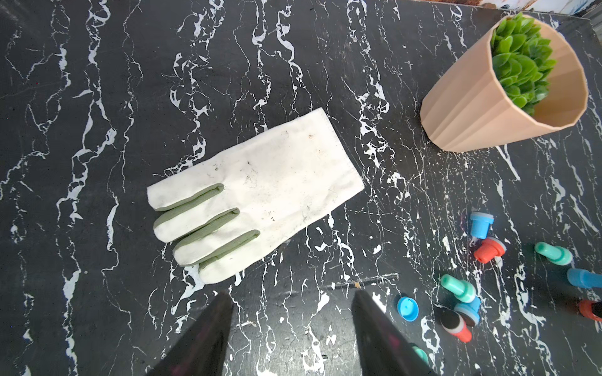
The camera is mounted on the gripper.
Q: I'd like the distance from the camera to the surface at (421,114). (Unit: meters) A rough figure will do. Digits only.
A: 0.34
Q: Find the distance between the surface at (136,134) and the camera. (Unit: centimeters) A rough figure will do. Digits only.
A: 27
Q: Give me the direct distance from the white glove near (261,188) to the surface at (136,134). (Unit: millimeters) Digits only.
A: 169
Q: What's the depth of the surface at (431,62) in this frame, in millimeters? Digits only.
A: 375
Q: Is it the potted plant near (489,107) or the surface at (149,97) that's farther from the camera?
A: surface at (149,97)
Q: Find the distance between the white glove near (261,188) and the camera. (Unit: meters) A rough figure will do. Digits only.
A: 0.27
